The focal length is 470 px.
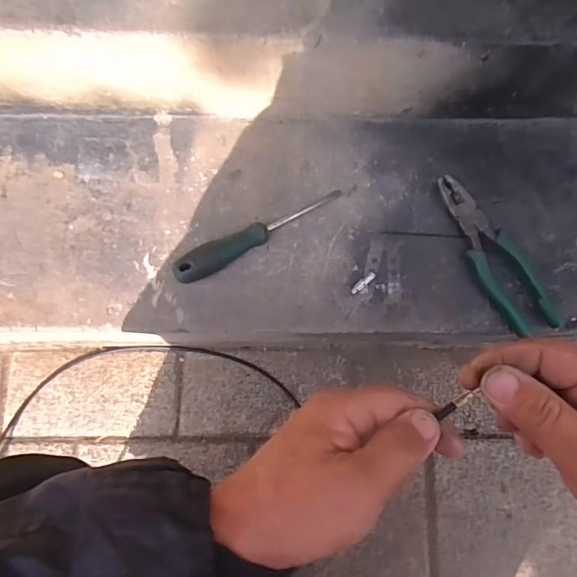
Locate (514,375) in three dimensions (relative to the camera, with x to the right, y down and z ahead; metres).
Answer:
(0.128, 0.049, 0.265)

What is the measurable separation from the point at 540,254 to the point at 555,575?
0.462 m

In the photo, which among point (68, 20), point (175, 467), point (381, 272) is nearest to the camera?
point (175, 467)

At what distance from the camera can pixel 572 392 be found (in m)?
0.262

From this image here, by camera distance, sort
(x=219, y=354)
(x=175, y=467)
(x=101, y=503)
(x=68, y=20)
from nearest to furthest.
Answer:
(x=101, y=503) < (x=175, y=467) < (x=68, y=20) < (x=219, y=354)

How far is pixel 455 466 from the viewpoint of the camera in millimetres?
666

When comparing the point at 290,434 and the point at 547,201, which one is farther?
the point at 547,201

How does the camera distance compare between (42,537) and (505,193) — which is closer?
(42,537)

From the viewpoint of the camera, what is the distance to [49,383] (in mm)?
680

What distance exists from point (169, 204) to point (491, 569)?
651 mm

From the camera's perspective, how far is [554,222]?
543mm

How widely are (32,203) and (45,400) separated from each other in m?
0.303

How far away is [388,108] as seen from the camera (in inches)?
21.33

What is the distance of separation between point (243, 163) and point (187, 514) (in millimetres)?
409

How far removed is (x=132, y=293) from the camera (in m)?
0.520

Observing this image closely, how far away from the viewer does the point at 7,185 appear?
53.4 centimetres

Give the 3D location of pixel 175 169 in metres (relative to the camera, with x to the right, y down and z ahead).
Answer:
(-0.131, -0.138, 0.543)

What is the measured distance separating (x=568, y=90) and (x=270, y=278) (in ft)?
1.257

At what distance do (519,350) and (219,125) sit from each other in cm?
42.1

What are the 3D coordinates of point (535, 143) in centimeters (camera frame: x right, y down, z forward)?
(29.7, -17.5, 56.2)

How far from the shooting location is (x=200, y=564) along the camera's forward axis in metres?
0.220

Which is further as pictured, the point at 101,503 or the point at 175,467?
the point at 175,467

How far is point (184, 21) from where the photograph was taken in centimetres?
42.5
